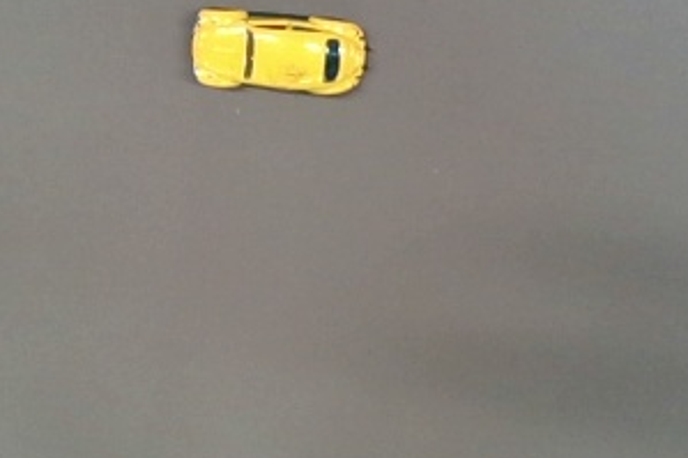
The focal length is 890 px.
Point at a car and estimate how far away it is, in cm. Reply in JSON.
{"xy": [240, 49], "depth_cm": 53.8}
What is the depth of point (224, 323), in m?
0.611
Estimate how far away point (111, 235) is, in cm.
59.9
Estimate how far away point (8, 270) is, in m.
0.609
